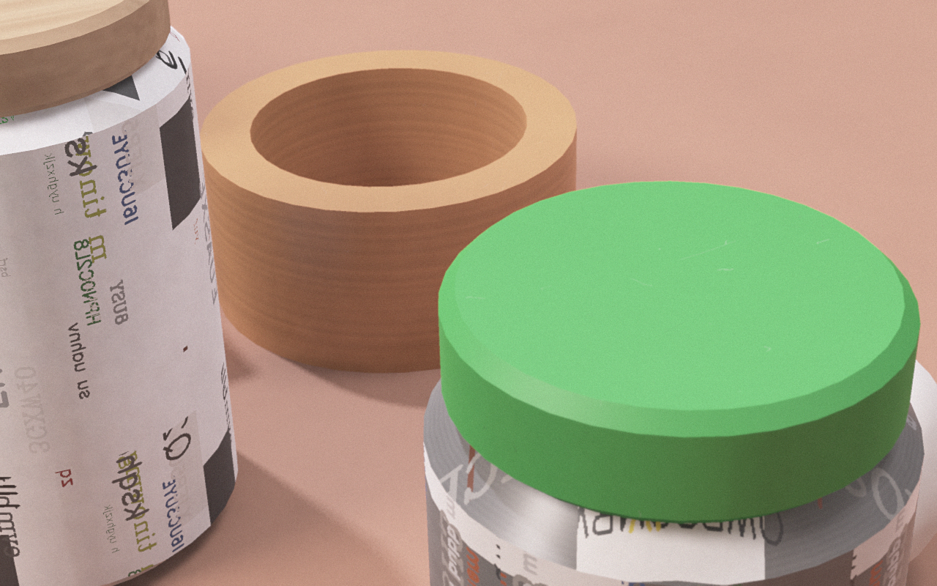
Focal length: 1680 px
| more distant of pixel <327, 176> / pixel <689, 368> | Pixel <327, 176>. |
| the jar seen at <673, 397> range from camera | 17.7 centimetres. |
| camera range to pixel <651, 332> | 18.8 centimetres. |
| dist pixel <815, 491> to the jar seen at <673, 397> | 2.0 centimetres. |
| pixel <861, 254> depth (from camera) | 20.2 centimetres. |
